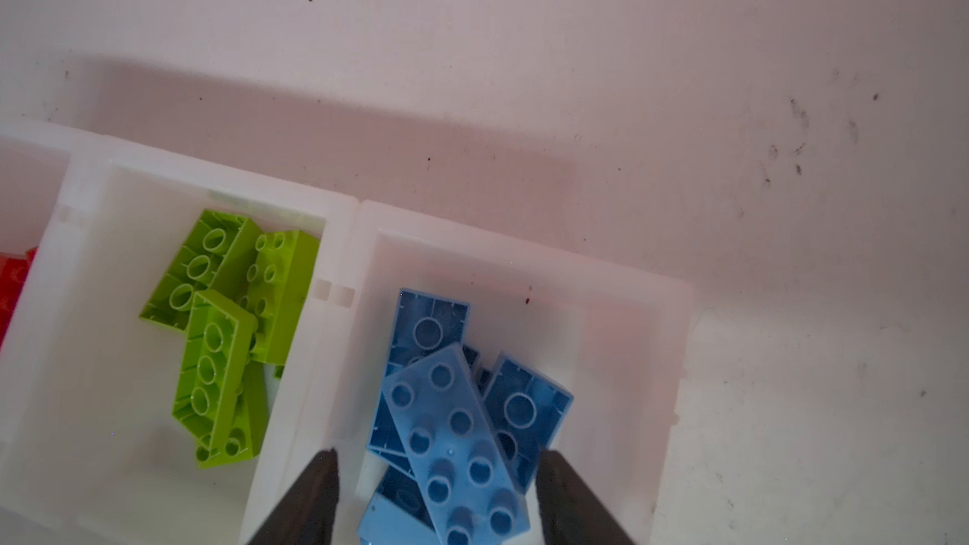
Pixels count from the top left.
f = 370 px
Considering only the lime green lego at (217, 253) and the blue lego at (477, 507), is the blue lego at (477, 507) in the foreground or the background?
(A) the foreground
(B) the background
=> A
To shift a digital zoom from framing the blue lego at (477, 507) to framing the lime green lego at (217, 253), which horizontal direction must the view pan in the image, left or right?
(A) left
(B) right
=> A
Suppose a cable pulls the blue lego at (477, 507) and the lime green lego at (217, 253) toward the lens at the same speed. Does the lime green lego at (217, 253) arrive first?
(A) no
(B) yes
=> A
